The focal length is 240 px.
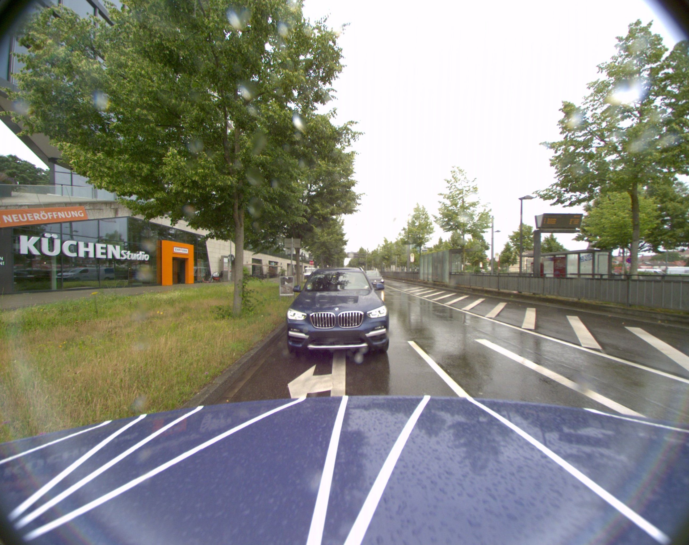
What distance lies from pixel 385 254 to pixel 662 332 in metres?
40.7

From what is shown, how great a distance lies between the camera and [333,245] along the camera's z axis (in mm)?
34980

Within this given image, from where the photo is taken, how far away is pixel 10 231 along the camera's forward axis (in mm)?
11949

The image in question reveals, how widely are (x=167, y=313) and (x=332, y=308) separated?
6.64 meters

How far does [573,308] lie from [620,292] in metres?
1.40

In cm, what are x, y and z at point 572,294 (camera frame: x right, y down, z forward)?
(809, 71, 865)

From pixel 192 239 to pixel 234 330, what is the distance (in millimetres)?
46840

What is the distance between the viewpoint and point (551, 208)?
9.05 metres

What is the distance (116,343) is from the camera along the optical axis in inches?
185

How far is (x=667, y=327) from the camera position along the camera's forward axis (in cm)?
586

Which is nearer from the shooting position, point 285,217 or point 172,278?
point 285,217

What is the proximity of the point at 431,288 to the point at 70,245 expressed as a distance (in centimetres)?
2441

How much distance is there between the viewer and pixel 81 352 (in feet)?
13.8

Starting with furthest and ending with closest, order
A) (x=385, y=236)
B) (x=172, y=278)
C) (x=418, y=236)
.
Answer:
1. (x=385, y=236)
2. (x=418, y=236)
3. (x=172, y=278)

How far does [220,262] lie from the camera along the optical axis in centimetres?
3160

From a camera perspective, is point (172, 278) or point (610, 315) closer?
point (610, 315)

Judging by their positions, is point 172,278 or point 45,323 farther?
point 172,278

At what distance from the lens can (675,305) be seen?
19.5ft

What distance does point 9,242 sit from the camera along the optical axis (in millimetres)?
11969

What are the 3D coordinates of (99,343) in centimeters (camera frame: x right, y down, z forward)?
(-497, 137, 488)

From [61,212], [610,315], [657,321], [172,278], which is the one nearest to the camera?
[657,321]

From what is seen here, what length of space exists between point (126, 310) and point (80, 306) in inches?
98.5

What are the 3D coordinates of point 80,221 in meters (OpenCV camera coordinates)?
(-16.37, -3.30, 14.90)
